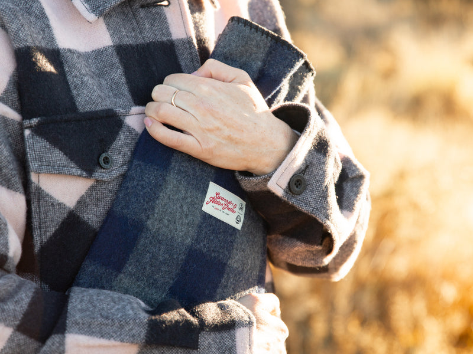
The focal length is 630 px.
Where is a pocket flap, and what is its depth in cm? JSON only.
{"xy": [83, 143], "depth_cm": 70.7}
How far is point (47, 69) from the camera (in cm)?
68.9
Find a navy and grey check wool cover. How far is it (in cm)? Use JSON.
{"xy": [174, 215], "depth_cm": 73.9}
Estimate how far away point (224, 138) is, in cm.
76.2
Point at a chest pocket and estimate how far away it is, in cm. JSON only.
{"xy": [73, 185], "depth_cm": 70.0}
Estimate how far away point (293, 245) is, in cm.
86.0
